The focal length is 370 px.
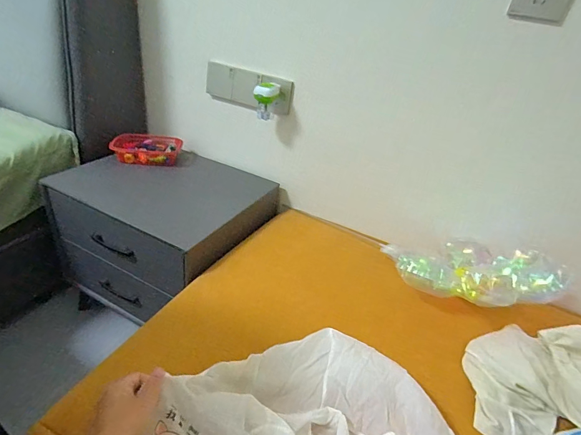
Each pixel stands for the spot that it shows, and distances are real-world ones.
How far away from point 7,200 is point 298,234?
71.0 cm

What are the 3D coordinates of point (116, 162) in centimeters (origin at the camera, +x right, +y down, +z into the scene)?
(-47.0, -14.8, 97.4)

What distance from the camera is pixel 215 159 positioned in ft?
3.488

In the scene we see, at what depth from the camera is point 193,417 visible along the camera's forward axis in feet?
1.445

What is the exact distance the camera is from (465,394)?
0.581 m

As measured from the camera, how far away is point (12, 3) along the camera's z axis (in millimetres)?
1191

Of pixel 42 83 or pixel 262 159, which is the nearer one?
pixel 262 159

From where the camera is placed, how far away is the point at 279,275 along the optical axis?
762 millimetres

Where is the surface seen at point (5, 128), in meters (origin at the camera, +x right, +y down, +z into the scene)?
(-0.821, -0.258, 1.030)

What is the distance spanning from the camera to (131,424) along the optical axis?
1.208 ft

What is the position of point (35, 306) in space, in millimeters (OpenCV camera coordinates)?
(-725, 254, 1019)

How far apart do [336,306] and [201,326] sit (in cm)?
25.6

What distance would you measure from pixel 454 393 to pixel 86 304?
1.022m

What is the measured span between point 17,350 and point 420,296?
1078 millimetres

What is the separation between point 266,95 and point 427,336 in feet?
2.074

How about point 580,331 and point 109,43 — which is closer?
point 580,331

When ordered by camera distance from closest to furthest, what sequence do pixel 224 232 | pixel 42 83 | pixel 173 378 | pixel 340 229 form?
1. pixel 173 378
2. pixel 224 232
3. pixel 340 229
4. pixel 42 83

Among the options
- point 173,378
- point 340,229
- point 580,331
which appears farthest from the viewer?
point 340,229

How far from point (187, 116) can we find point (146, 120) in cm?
16.8

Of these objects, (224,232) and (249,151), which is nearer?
(224,232)

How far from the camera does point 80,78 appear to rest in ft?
3.078

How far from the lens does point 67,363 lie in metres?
1.076

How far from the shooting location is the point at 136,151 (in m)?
1.007
